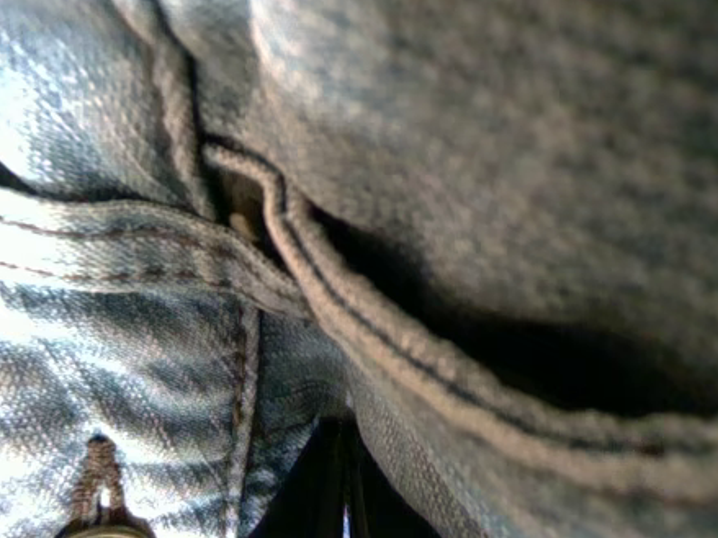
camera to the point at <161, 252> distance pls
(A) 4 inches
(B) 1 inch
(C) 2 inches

(A) 4 inches

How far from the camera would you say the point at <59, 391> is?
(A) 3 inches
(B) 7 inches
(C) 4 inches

(C) 4 inches

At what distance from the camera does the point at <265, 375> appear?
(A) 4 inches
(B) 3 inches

(A) 4 inches

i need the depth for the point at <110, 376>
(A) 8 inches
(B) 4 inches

(B) 4 inches

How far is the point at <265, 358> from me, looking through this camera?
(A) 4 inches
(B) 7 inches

(A) 4 inches

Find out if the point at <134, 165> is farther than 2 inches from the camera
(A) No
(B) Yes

(B) Yes

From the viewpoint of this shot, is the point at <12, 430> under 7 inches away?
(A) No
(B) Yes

(B) Yes

